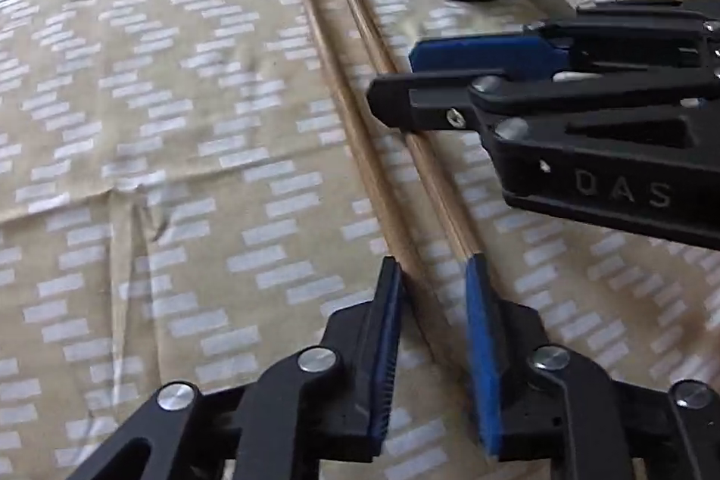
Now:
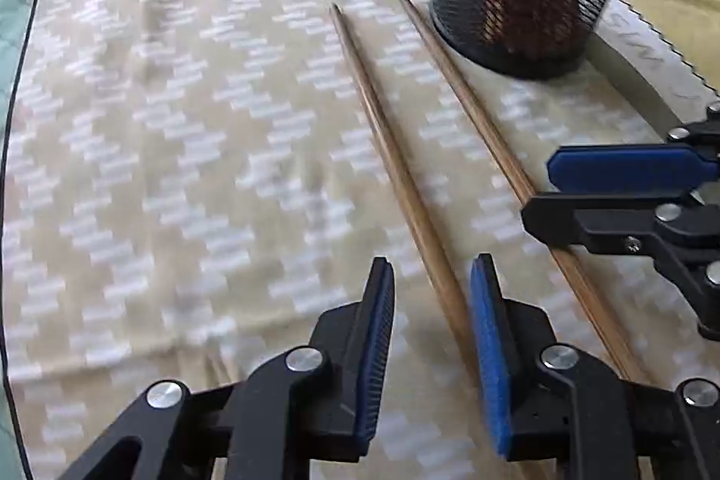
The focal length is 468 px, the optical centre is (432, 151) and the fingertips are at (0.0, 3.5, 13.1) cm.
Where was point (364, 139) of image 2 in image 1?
[300, 35]
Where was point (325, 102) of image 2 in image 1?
[269, 7]
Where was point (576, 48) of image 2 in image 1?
out of view
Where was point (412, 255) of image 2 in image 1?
[331, 126]
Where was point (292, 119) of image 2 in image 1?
[239, 18]
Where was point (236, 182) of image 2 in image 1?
[182, 64]
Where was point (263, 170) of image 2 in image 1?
[207, 56]
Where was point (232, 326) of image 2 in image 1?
[162, 177]
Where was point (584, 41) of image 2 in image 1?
out of view
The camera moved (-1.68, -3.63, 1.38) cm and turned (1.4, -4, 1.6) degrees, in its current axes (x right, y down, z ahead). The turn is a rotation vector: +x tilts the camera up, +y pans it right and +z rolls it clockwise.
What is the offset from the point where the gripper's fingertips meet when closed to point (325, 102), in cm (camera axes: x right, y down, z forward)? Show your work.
Same point in image 1: (269, 7)
Lens distortion: too large to triangulate
Depth ≈ 17.6 cm
Right of the camera = (x - centre x) × depth / focal length = (325 - 432) × 17.6 / 468 = -4.0 cm
Down from the camera = (y - centre y) × depth / focal length = (102 - 151) × 17.6 / 468 = -1.8 cm
Offset = (right, down, depth) - fingertips = (-4.0, -1.8, 17.6) - (0.0, 3.5, 13.1) = (-4.0, -5.3, 4.5) cm
If I closed now, would that point be between the fingertips? no
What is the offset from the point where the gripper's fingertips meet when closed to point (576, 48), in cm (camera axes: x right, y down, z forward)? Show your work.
Same point in image 1: out of view, so can't triangulate
Depth ≈ 20.3 cm
Right of the camera ≈ 6.6 cm
Down from the camera ≈ -4.7 cm
Offset = (right, down, depth) - fingertips = (6.6, -4.7, 20.3) - (0.0, 3.5, 13.1) = (6.6, -8.2, 7.2) cm
If I closed now, would that point be between the fingertips? no
